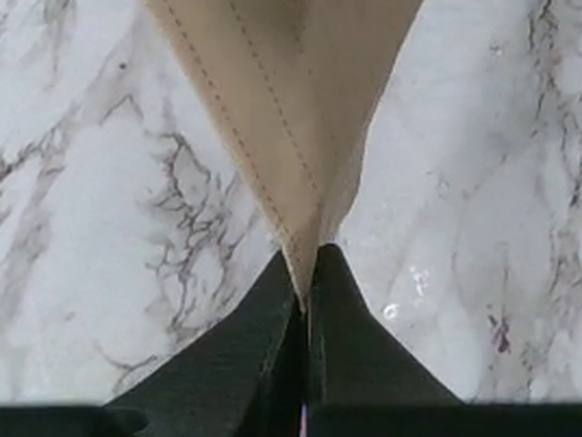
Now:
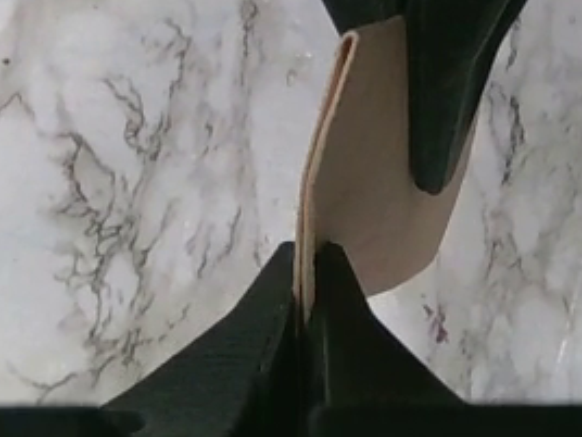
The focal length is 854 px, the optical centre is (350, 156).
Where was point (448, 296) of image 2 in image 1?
[513, 309]
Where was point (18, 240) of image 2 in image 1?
[116, 228]
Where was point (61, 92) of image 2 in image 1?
[169, 96]
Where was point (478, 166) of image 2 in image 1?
[549, 188]
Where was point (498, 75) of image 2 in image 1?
[571, 105]
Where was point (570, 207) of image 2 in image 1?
out of view
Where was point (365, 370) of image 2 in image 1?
on the gripper
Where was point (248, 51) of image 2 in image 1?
hidden
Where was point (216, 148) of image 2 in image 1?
hidden
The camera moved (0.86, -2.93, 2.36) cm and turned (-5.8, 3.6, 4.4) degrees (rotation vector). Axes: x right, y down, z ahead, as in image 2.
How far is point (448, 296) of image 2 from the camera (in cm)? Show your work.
In image 1: (513, 309)
Lens distortion: small
Corrected for the turn = (513, 309) rotated by (5.8, -3.6, -4.4) degrees = (464, 209)
Parallax in y = 209 - 296 = -87 px
Pixels from centre = 209 - 156 = 53 px
Depth = (focal length * move down - pixels from centre * move ahead) / parallax = (854 * (-2.93) - 53 * 2.36) / (-87) = (-2502.22 - 125.08) / (-87) = -2627.3 / (-87) = 30.2 cm
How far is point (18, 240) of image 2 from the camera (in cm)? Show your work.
In image 1: (116, 228)
Lens distortion: small
Corrected for the turn = (116, 228) rotated by (5.8, -3.6, -4.4) degrees = (61, 162)
Parallax in y = 162 - 240 = -78 px
Pixels from centre = 162 - 156 = 6 px
Depth = (focal length * move down - pixels from centre * move ahead) / parallax = (854 * (-2.93) - 6 * 2.36) / (-78) = (-2502.22 - 14.16) / (-78) = -2516.38 / (-78) = 32.3 cm
